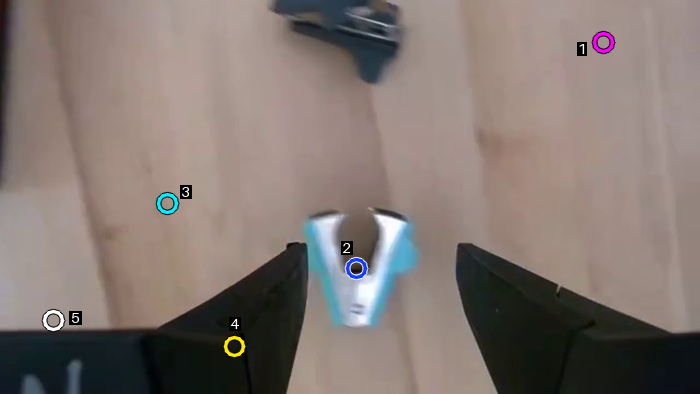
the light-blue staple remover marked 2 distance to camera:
0.159 m
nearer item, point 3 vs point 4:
point 4
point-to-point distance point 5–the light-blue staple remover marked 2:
0.142 m
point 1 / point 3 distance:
0.221 m
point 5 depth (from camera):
0.162 m
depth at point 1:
0.170 m
